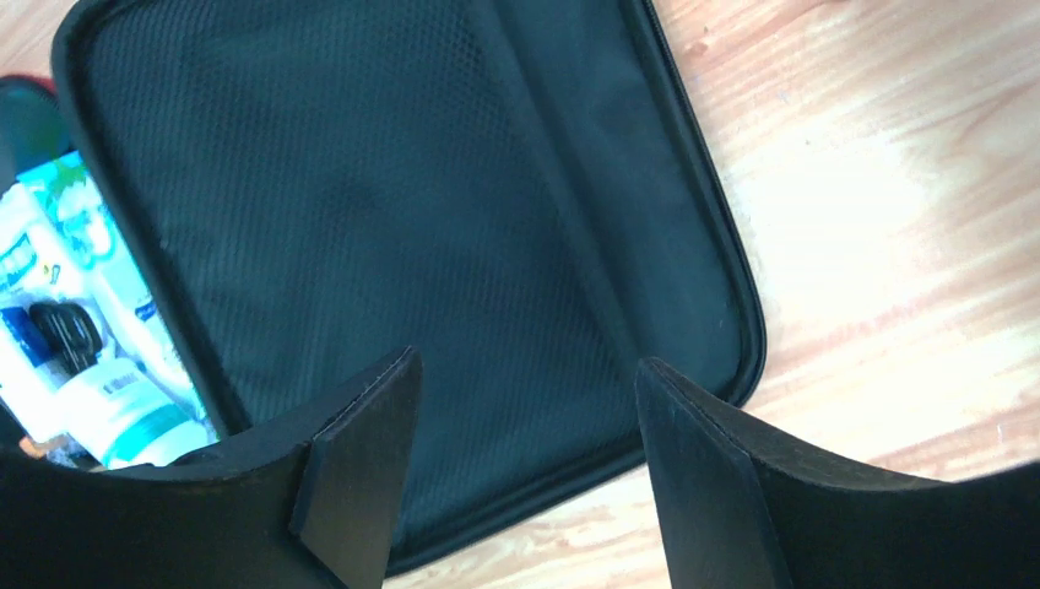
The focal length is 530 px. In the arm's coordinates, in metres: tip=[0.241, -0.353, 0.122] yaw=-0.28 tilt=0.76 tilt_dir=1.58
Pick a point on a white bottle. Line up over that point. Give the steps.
White bottle: pixel (128, 423)
Where the gripper would land: (573, 322)
Gap right in the image ≈ -0.239 m
Gap up in the image ≈ -0.072 m
Image right, in the arm's axes = (cos(yaw), sin(yaw)) = (cos(-0.28), sin(-0.28)) = (0.961, -0.276)
Image up, in the arm's axes = (-sin(yaw), cos(yaw)) = (0.276, 0.961)
Move = gap right · image right + gap up · image up = -0.239 · (0.961, -0.276) + (-0.072) · (0.276, 0.961) = (-0.250, -0.003) m
Target = tip + move = (0.241, -0.353) + (-0.250, -0.003) = (-0.009, -0.356) m
Length of the move = √((-0.250)² + (-0.003)²) = 0.250 m
Lined up to begin with (within 0.02 m)? 0.250 ≥ 0.02, so no
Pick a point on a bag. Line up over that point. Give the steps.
Bag: pixel (406, 174)
Where the gripper would land: (573, 322)
Gap right in the image ≈ -0.064 m
Gap up in the image ≈ 0.056 m
Image right, in the arm's axes = (cos(yaw), sin(yaw)) = (cos(-0.28), sin(-0.28)) = (0.961, -0.276)
Image up, in the arm's axes = (-sin(yaw), cos(yaw)) = (0.276, 0.961)
Move = gap right · image right + gap up · image up = -0.064 · (0.961, -0.276) + 0.056 · (0.276, 0.961) = (-0.046, 0.071) m
Target = tip + move = (0.241, -0.353) + (-0.046, 0.071) = (0.195, -0.282) m
Length of the move = √((-0.046)² + 0.071²) = 0.085 m
Lined up to begin with (within 0.02 m)? 0.085 ≥ 0.02, so no
